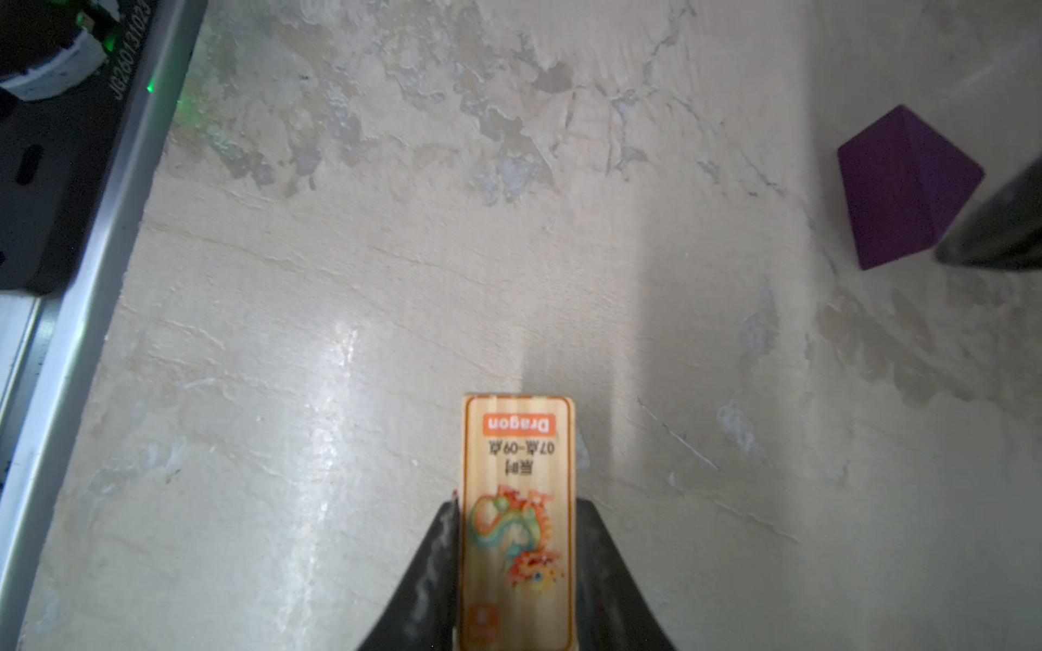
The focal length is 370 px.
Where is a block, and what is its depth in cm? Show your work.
Pixel: (909, 177)
Endpoints: (838, 150), (943, 234)
Size in pixels = √((943 - 838)² + (234 - 150)²) = 134 px
Real size ≈ 5.7 cm
Depth = focal length · real size / size in pixels = 370 · 5.7 / 134 = 15.7 cm
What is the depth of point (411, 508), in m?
0.133
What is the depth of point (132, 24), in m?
0.155
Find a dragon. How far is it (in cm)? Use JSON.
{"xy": [504, 511], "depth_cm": 8.5}
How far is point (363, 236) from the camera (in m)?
0.150
